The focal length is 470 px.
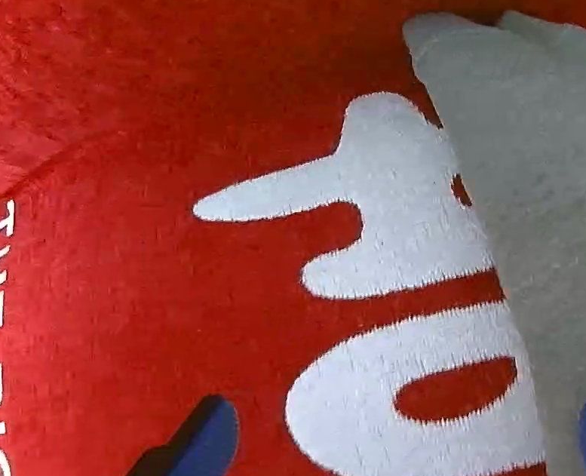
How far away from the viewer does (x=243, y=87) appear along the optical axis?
22.4cm

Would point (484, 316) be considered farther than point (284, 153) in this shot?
No

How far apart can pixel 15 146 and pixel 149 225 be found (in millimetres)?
88

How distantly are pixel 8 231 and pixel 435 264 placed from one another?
28.0 centimetres

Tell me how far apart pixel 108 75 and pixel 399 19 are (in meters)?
0.132

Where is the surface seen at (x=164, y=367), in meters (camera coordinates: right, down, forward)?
(-0.060, 0.056, 0.200)

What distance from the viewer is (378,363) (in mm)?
171

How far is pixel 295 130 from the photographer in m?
0.232

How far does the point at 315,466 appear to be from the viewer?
163mm

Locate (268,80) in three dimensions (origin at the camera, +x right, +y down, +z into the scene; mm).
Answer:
(-14, -77, 222)

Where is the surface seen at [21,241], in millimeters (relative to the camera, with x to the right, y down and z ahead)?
(-184, -1, 273)

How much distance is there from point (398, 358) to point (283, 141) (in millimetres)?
121

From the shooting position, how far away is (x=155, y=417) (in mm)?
192

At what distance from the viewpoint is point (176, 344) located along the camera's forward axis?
0.203 meters

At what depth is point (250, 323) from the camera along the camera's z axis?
0.640 feet

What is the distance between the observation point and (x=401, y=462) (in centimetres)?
15.3

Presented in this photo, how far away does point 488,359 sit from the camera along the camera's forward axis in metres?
0.158

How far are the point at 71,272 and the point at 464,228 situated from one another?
209 millimetres

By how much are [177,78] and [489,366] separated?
18.5 cm

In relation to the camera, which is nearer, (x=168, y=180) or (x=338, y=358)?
(x=338, y=358)
